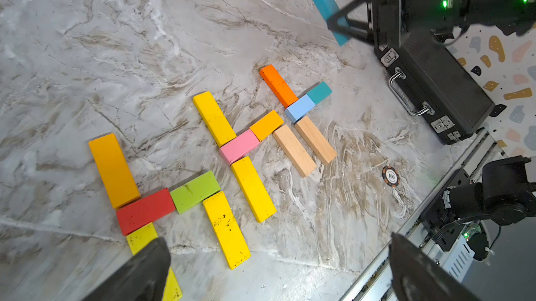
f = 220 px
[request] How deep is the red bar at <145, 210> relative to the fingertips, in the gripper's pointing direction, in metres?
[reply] ~0.14 metres
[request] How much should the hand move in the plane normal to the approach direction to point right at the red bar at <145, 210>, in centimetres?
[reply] Left by 16 centimetres / down by 13 centimetres
